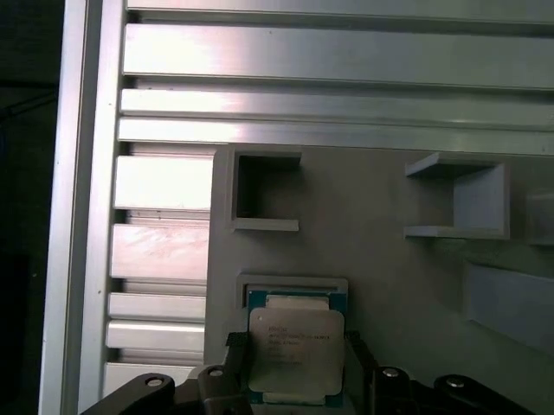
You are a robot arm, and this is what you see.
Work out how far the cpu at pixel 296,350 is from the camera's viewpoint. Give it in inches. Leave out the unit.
6.0
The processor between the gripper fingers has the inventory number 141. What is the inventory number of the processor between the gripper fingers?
The inventory number of the processor is 141.
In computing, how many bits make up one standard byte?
Eight bits
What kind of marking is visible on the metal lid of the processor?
Small printed or engraved text
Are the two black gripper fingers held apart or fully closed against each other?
Held apart
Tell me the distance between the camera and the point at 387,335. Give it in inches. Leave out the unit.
7.4
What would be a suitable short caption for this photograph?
Robot gripper positioned at a computer processor
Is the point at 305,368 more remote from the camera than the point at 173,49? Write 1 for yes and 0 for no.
0
